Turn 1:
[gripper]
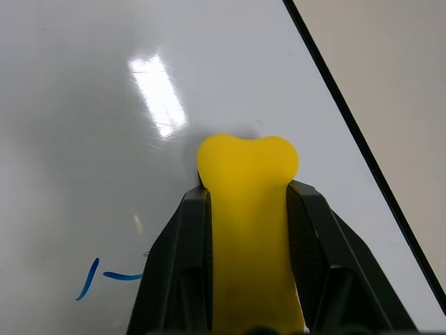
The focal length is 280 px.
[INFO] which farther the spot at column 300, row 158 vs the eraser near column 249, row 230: the spot at column 300, row 158
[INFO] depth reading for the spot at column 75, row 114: 10.0 centimetres
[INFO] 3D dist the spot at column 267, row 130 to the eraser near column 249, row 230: 4.5 centimetres
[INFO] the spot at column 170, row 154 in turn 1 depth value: 10.5 centimetres
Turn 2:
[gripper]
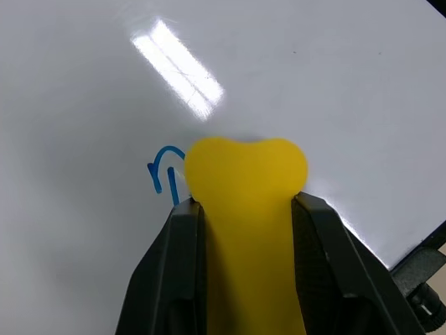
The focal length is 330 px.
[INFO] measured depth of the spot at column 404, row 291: 10.1 centimetres
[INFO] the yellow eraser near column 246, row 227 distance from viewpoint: 9.1 centimetres
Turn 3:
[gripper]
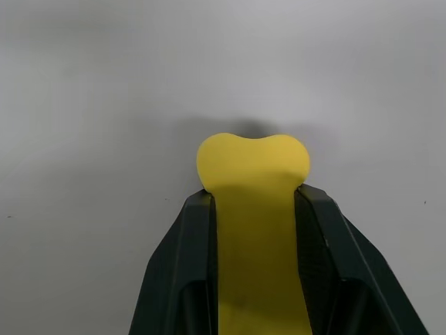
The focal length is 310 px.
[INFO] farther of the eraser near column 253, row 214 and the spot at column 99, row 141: the spot at column 99, row 141
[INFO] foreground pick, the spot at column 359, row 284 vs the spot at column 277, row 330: the spot at column 359, row 284
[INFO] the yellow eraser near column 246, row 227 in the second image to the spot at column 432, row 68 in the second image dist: 8.7 centimetres
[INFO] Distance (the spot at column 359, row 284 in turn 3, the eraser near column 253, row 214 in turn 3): 3.4 centimetres
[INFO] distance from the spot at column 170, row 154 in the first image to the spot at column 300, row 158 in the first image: 5.3 centimetres
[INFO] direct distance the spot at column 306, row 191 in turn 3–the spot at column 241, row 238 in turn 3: 2.3 centimetres
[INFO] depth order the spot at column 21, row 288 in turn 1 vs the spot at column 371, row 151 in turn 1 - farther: the spot at column 371, row 151 in turn 1
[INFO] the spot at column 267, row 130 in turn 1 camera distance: 11.2 centimetres
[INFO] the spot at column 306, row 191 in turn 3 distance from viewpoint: 8.6 centimetres
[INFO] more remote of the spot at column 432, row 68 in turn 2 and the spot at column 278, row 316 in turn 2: the spot at column 432, row 68 in turn 2
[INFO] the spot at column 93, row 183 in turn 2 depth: 11.4 centimetres
